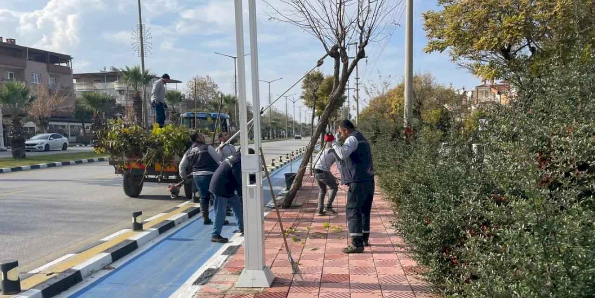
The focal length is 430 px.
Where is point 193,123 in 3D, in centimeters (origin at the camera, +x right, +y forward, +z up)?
(-329, 1368, 80)

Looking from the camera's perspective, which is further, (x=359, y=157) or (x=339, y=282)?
(x=359, y=157)

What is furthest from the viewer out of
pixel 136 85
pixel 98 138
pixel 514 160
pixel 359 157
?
pixel 136 85

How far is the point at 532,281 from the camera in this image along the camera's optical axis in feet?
7.07

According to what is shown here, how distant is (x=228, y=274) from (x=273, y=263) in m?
0.60

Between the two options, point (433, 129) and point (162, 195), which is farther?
point (162, 195)

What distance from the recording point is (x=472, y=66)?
13.1 metres

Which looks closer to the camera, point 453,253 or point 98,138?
point 453,253

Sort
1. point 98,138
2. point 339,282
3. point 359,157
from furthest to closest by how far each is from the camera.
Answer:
point 98,138 > point 359,157 > point 339,282

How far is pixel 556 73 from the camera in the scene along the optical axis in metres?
3.46

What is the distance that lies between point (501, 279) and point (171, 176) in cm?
910

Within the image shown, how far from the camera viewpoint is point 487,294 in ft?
8.26

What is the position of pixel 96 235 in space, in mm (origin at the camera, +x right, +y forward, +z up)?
(-3236, 7008, -1391)

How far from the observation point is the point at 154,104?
11.1 m

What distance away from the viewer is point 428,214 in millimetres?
4016

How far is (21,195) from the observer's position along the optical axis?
10.6 meters

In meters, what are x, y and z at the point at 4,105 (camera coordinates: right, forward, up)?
(-19.96, 29.62, 2.96)

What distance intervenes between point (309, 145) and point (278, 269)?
3932 mm

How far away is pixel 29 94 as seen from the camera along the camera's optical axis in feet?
101

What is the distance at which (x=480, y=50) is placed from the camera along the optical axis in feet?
38.7

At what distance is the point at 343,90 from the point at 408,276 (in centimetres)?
447

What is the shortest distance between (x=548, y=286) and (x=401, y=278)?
2558mm

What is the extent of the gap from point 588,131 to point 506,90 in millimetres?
2534
